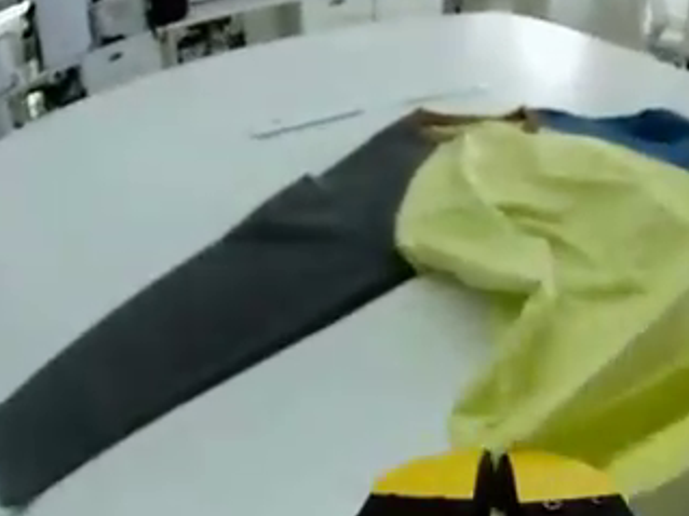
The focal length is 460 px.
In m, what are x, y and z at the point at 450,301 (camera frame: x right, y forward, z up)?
(0.059, 0.254, -0.024)

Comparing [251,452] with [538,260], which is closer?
[251,452]

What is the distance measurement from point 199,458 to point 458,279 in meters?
0.175

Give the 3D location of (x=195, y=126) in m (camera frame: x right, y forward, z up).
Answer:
(-0.204, 0.564, 0.165)

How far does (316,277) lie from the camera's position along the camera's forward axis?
0.942ft

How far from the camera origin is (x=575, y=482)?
78 millimetres

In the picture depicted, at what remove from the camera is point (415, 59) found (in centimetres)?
68.8

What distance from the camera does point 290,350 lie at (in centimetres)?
24.5

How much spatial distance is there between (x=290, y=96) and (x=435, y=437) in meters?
0.517

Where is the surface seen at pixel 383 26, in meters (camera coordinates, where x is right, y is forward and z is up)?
(0.059, 0.955, 0.523)

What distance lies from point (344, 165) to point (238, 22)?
4.833m

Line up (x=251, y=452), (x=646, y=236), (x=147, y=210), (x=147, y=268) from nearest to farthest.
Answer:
1. (x=251, y=452)
2. (x=646, y=236)
3. (x=147, y=268)
4. (x=147, y=210)

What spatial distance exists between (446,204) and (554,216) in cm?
7.2

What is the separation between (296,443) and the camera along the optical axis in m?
0.200

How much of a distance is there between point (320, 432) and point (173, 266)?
0.598ft

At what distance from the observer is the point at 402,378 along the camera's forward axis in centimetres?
21.8

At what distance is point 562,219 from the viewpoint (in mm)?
263

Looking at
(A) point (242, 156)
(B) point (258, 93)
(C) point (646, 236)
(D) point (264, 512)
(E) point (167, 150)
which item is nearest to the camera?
(D) point (264, 512)

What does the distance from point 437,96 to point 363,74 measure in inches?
6.16

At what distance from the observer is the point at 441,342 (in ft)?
0.758

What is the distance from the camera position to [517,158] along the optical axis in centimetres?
31.4

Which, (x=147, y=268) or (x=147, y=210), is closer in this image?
(x=147, y=268)

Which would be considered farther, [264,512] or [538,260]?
[538,260]
